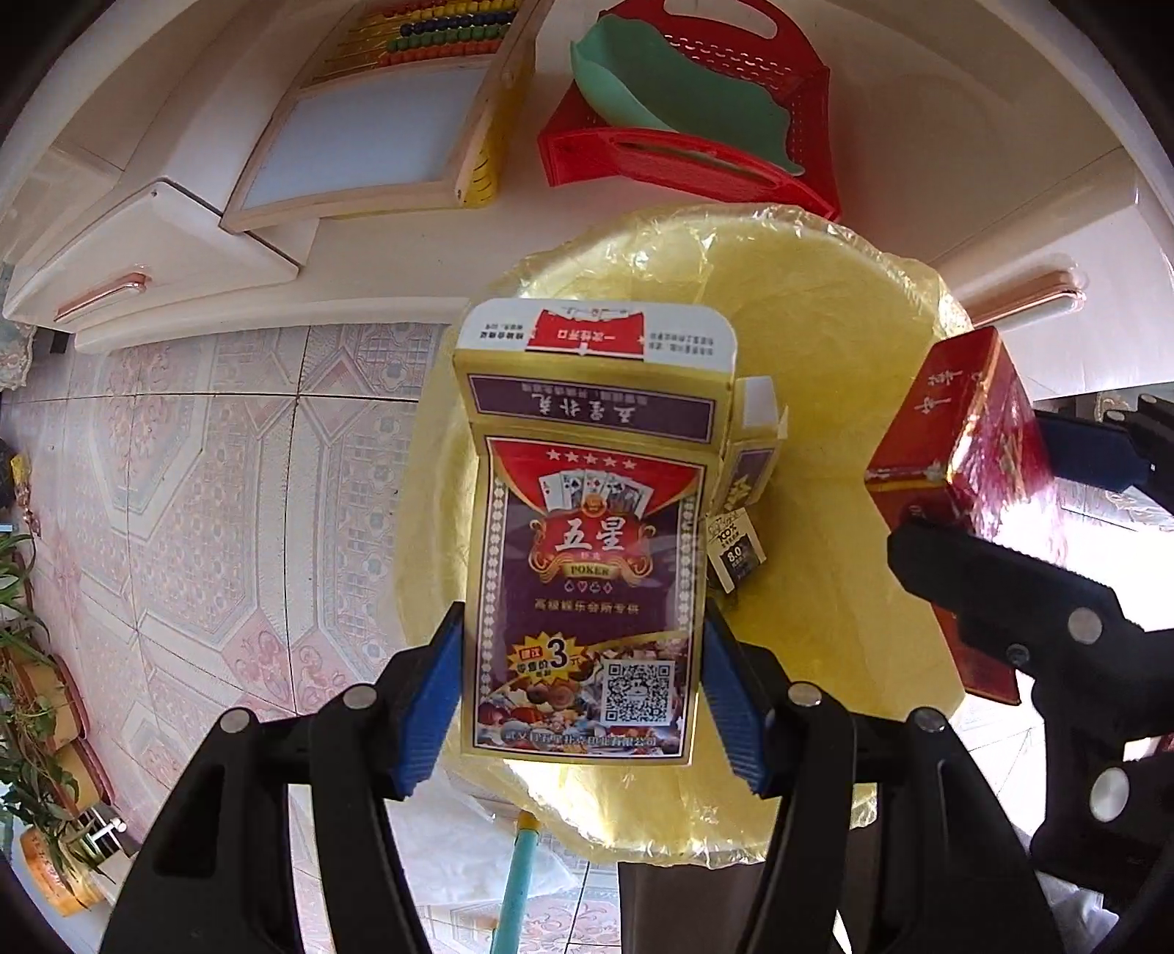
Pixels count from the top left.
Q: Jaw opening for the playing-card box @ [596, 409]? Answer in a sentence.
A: From the image, the width of the playing-card box @ [596, 409] is estimated at 2 inches.
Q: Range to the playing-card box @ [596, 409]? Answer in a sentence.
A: As far as I can tell, the playing-card box @ [596, 409] is 3 inches from the camera.
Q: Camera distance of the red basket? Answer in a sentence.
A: The camera is separated from the red basket by 9 inches.
